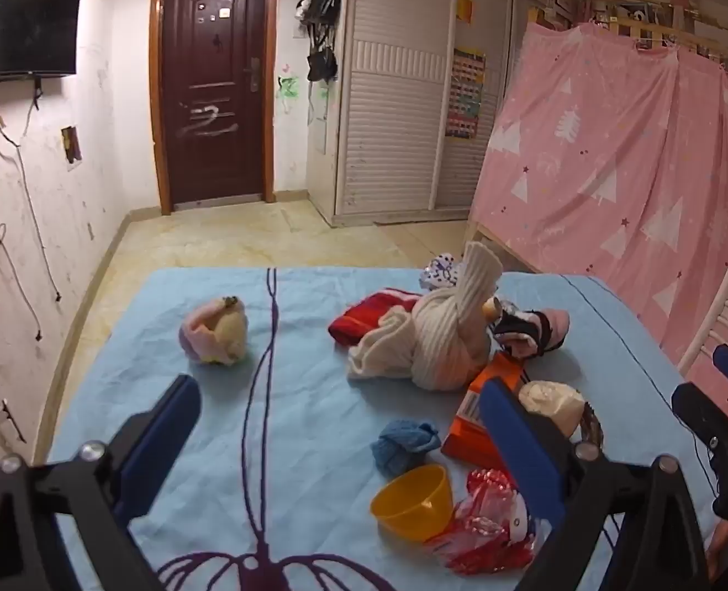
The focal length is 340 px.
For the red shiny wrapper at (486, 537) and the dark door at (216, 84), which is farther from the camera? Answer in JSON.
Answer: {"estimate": "dark door"}
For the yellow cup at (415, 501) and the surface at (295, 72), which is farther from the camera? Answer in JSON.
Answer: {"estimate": "surface at (295, 72)"}
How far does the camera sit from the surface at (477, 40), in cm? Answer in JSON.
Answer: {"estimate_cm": 182.2}
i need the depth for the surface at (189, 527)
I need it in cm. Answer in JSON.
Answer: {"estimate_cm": 12.8}
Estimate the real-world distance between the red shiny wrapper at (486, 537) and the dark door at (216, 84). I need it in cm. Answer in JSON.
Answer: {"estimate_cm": 262.9}
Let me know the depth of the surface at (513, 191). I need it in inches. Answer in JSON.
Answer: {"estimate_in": 63.3}
